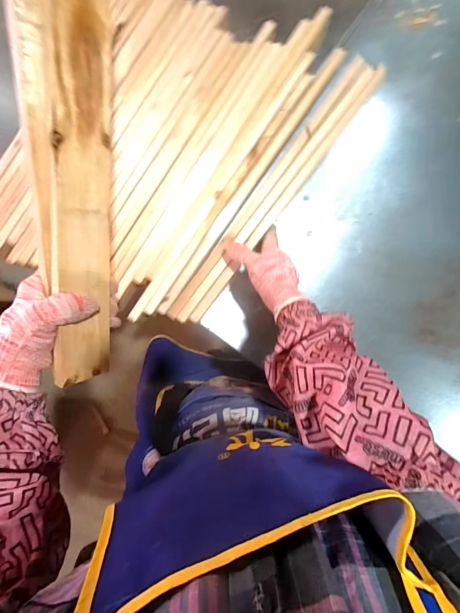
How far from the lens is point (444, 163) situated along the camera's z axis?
1.928ft

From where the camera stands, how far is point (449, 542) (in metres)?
0.199

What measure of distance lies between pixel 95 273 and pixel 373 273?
1.553 feet

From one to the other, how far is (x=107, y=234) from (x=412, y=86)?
24.01 inches

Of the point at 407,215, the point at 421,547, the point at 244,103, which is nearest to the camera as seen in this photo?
the point at 421,547

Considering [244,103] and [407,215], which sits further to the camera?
[407,215]

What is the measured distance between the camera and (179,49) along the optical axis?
0.507 metres

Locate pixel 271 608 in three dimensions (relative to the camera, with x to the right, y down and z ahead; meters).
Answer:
(0.019, 0.138, 0.146)

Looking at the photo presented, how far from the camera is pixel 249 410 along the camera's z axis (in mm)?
439

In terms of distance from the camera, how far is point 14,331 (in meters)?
0.313

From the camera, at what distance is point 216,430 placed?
0.423 m

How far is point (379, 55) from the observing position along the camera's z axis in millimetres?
551

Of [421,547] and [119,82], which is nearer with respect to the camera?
[421,547]

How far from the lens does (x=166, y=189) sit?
20.07 inches

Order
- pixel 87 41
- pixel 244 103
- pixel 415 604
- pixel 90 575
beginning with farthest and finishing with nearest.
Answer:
pixel 244 103 → pixel 87 41 → pixel 90 575 → pixel 415 604

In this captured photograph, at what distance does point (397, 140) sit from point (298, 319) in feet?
1.454

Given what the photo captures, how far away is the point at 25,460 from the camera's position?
31.2cm

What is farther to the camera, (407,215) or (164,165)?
(407,215)

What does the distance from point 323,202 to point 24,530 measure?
0.586 m

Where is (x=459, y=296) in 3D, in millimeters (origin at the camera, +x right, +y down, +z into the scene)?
(411, -19, 575)

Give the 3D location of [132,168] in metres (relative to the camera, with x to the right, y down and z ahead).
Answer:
(-0.155, -0.218, 0.507)

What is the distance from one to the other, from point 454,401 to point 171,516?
586 mm

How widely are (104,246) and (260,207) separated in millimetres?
254
